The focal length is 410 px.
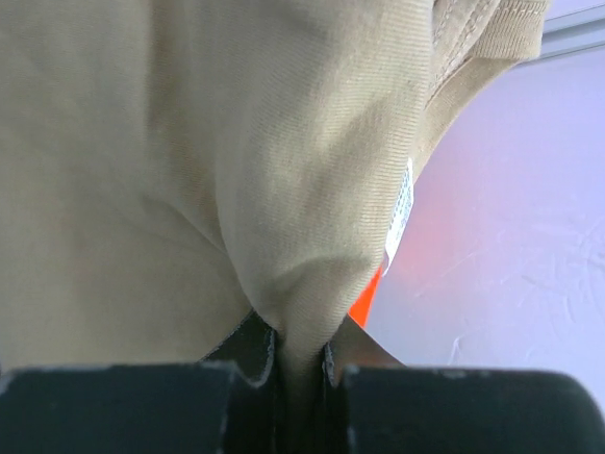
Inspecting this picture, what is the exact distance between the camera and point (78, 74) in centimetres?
14.9

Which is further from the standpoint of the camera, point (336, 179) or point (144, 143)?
point (144, 143)

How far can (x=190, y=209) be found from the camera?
15.2cm

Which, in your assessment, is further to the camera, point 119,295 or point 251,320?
point 119,295

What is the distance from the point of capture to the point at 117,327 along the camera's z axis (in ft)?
0.59

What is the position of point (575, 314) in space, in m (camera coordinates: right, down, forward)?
(0.262, 0.084, 0.384)

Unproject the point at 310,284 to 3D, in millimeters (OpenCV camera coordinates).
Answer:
(2, 13, 89)

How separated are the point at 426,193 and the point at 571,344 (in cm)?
20.3

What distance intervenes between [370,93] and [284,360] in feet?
0.18

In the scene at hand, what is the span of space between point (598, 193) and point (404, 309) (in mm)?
221

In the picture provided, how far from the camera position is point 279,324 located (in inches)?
3.61

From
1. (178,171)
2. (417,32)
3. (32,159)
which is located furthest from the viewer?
(32,159)

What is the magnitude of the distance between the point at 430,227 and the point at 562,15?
223 millimetres

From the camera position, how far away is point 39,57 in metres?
0.15

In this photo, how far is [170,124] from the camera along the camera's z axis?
5.57 inches

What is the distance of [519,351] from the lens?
41.1 centimetres

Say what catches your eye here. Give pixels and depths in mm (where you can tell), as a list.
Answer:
- small white label [400,208]
- tan t-shirt [185,161]: 143 mm

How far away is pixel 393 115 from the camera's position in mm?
87
